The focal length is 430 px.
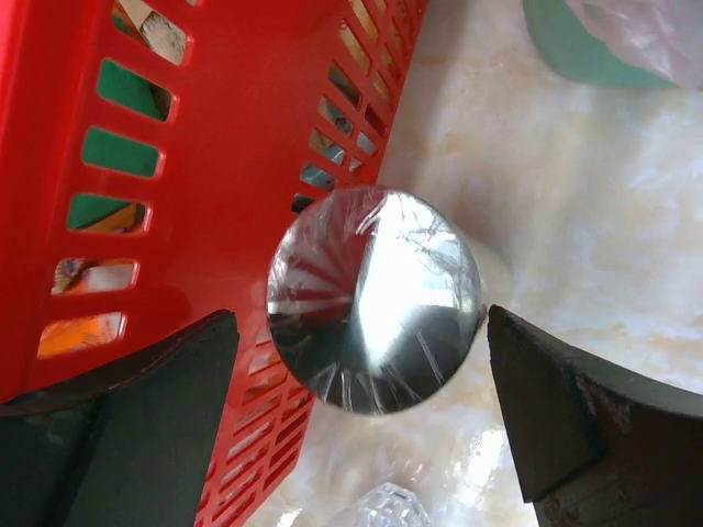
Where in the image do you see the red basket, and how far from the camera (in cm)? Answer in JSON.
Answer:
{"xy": [220, 132], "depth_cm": 13.2}

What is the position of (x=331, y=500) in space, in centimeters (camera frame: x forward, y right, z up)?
(29.9, -1.8, -16.5)

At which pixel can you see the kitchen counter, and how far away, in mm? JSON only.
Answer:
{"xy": [571, 220], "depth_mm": 242}

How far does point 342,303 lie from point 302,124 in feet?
0.28

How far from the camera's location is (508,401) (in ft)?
0.41

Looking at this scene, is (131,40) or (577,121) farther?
(577,121)

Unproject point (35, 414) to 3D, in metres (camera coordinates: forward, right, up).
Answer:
(0.060, -0.046, -0.021)

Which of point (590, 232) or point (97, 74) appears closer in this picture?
point (97, 74)

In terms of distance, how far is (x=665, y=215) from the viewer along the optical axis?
0.22 meters

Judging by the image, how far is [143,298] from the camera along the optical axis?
0.12 meters

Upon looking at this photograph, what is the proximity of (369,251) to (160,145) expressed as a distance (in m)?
0.06

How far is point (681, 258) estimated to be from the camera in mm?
220

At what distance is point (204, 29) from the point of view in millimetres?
114

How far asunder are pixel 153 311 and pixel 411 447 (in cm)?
20.6

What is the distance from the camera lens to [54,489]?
2.52 inches

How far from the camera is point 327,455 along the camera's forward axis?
0.30m

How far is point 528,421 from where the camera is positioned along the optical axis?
0.361 ft

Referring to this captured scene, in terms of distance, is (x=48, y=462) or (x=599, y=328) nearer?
(x=48, y=462)

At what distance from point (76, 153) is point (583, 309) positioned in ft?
0.80

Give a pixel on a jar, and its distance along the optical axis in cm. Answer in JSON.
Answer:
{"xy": [374, 299], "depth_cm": 12.3}
